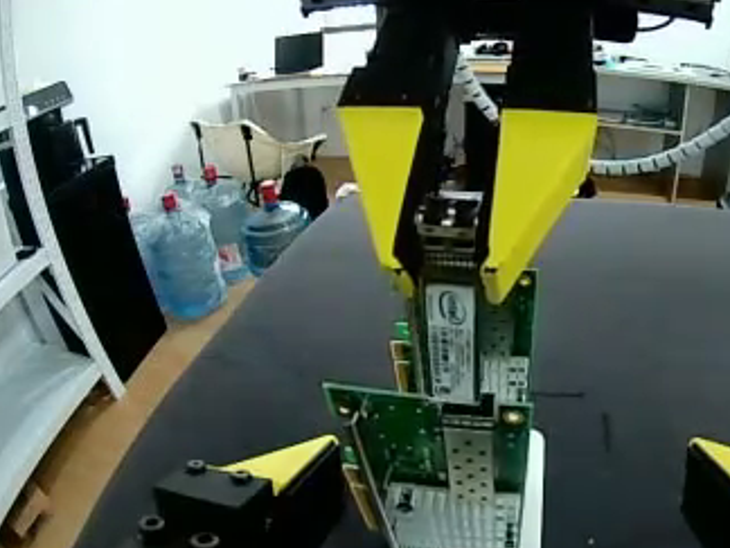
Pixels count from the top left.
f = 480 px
Input: which of the card at <447, 452> and the surface at <589, 222> does the camera see from farther away
Output: The surface at <589, 222>.
Input: From the camera, how far is the surface at <449, 393>? Round it.
Output: 14 cm.
Input: How far is the surface at <449, 393> from the surface at <589, 222>? Round it.
Output: 47 cm.
Input: Can you tell how far the surface at <636, 310> is from the camera? Round it.
Output: 38 cm.
Input: The surface at <194, 425> to the card at <447, 452>, how far? Round it.
Output: 26 cm.
Input: Please compare the surface at <314, 129> and the surface at <444, 535> and say which is nearer to the camera.
Output: The surface at <444, 535>.
